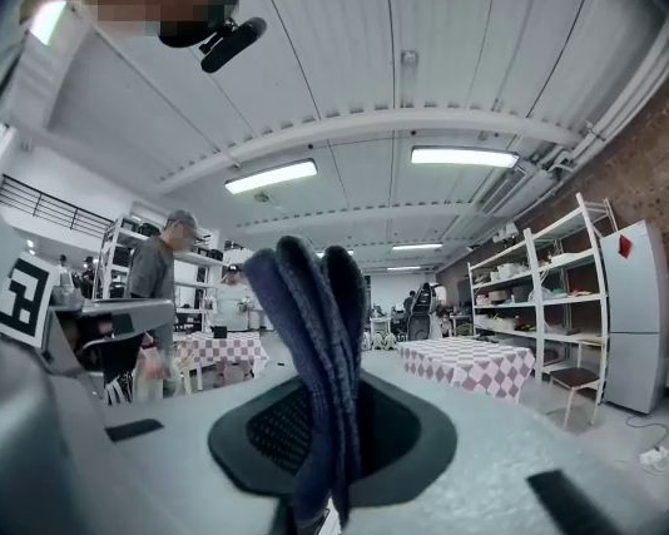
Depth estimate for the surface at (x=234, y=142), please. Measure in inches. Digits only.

70.5

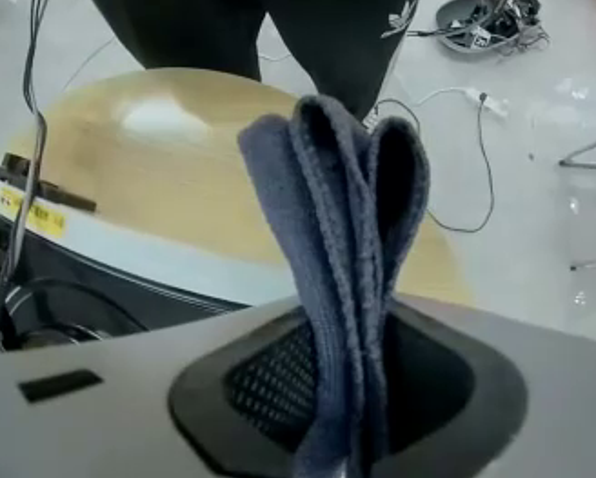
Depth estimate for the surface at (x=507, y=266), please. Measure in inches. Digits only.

34.7

